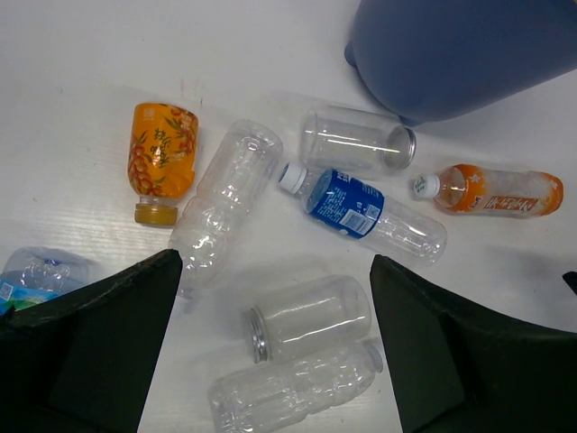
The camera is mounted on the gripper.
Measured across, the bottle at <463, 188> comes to 2.3in.
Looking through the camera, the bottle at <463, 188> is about 17.1in away.
